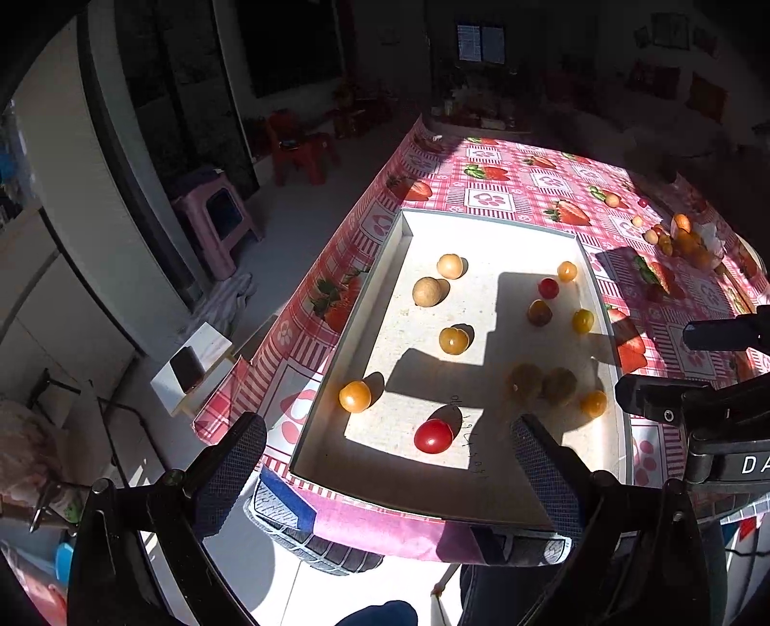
Seen from the camera, the offset of the tray @ (365, 455) from the yellow-orange tomato @ (354, 396) is 0.3 in right, 1.5 in down and 0.4 in back.
Going from the yellow-orange tomato @ (354, 396) to the red tomato @ (434, 436) in camera left/right, up/down and forward/back terms: 1.9 in right, 0.8 in down and 0.9 in back.
